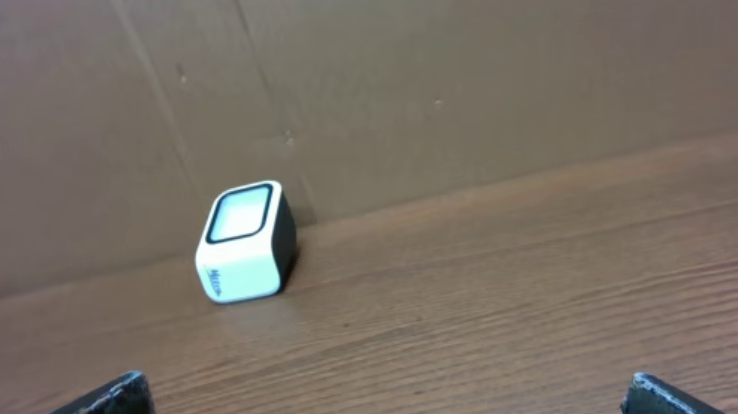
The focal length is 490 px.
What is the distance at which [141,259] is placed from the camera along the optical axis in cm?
72.8

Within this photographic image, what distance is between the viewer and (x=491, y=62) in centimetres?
56.7

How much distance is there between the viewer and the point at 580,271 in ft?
1.339

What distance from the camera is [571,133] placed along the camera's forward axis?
59.1cm

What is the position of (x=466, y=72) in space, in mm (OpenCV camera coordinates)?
(115, -159, 574)

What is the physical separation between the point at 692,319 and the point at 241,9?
541 millimetres

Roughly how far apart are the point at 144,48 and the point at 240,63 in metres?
0.119

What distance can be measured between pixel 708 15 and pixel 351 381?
0.539 metres

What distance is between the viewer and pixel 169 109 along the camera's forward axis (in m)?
0.632

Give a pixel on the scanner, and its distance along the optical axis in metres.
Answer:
(246, 242), 0.521 metres

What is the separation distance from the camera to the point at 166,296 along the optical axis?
1.948ft

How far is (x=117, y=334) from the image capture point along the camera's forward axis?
1.797ft

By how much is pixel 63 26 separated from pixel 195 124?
186 millimetres

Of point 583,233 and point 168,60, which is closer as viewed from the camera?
point 583,233

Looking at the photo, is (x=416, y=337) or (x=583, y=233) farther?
(x=583, y=233)

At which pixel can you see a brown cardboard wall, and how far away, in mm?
(433, 59), 572 mm

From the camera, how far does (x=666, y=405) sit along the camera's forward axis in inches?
3.05

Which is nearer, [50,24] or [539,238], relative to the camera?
[539,238]

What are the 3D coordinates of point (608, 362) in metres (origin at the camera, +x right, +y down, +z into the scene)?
(0.159, 0.104, 0.313)
